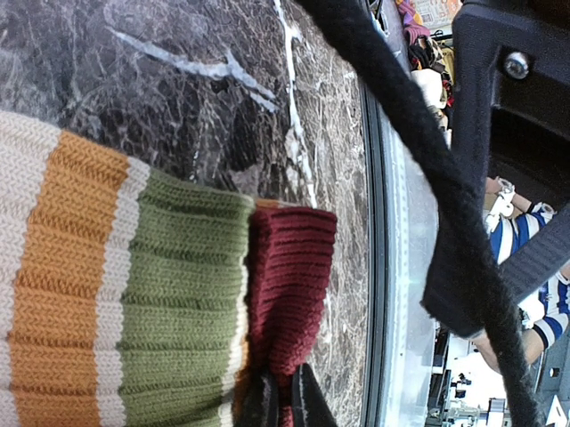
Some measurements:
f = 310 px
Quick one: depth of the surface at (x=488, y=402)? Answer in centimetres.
202.8
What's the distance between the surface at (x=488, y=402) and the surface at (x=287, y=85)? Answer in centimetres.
330.8
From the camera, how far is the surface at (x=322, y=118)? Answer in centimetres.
15.4
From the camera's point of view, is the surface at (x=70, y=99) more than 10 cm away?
no
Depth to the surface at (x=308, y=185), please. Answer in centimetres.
13.5
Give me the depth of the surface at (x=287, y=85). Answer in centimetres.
12.6
